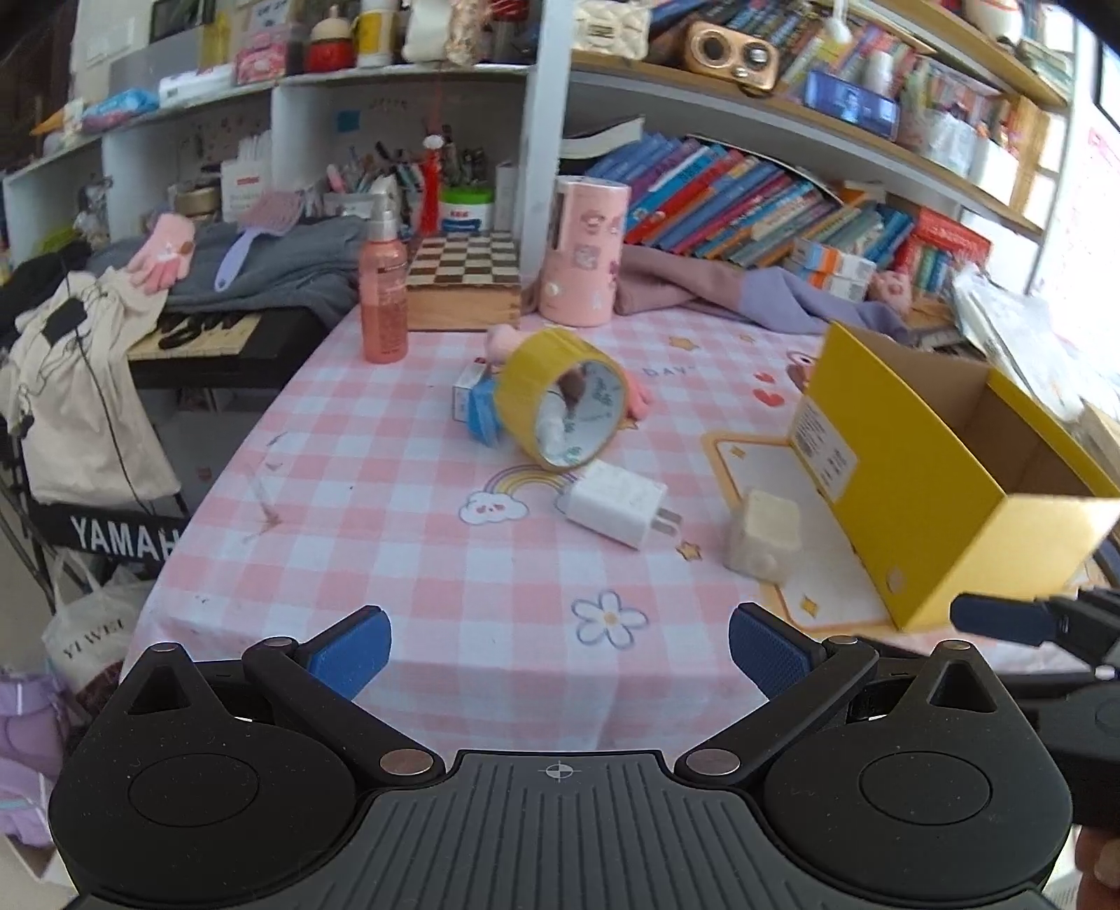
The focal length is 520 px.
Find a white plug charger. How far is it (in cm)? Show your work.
Pixel: (616, 503)
Endpoints: (611, 538), (638, 475)
Size in the image = sqrt((638 - 611)**2 + (538 - 475)**2) = 69 px
Physical size ~ 4.3 cm
Depth = focal length * physical size / size in the image = 520 * 4.3 / 69 = 32.4 cm
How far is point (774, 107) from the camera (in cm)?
54.2
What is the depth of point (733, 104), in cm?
57.0
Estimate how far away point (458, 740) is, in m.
0.278
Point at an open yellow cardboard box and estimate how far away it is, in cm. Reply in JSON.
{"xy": [930, 484], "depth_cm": 25.8}
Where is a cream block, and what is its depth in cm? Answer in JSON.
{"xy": [762, 533], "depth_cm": 29.4}
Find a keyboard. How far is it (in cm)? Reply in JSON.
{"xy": [202, 335], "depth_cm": 45.2}
